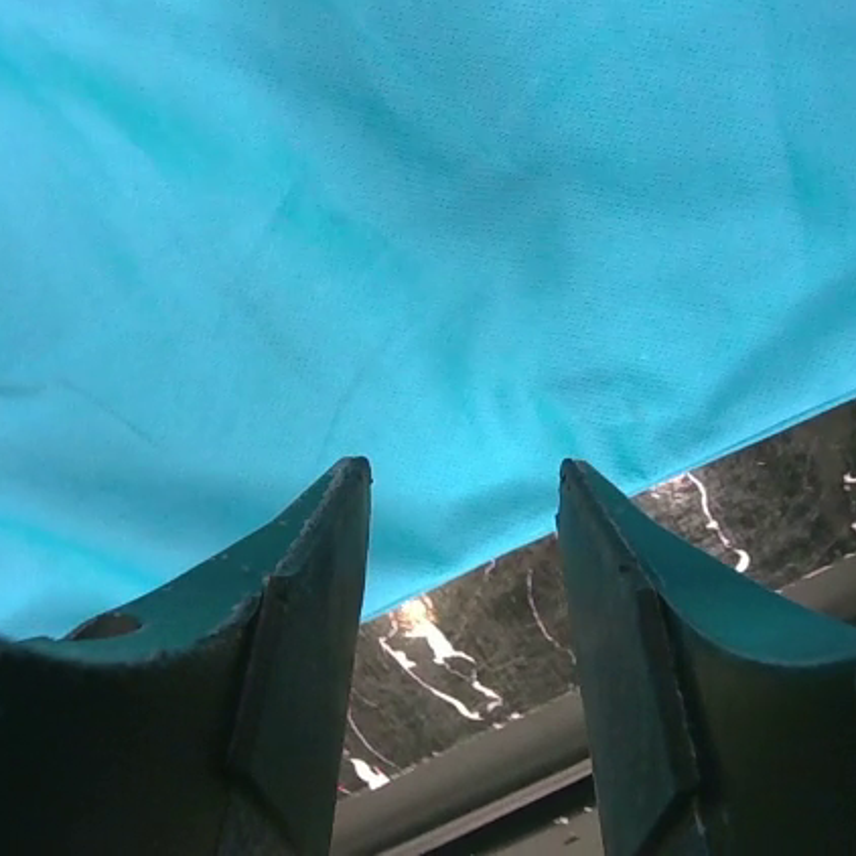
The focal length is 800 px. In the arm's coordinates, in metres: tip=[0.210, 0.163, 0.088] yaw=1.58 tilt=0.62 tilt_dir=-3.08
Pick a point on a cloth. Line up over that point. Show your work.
Cloth: at (222, 187)
Spot straight below the gripper: (474, 375)
Gap right in the picture ≈ -0.067 m
Gap up in the picture ≈ 0.053 m
Picture right, in the arm's axes = (cos(yaw), sin(yaw)) = (cos(1.58), sin(1.58)) = (-0.009, 1.000)
Picture up, in the arm's axes = (-sin(yaw), cos(yaw)) = (-1.000, -0.009)
Move = gap right · picture right + gap up · picture up = -0.067 · (-0.009, 1.000) + 0.053 · (-1.000, -0.009) = (-0.052, -0.067) m
Goal = tip + move = (0.210, 0.163) + (-0.052, -0.067) = (0.158, 0.096) m
Distance to move = √((-0.052)² + (-0.067)²) = 0.085 m
Lined up before moving (within 0.02 m)? 0.085 ≥ 0.02, so no
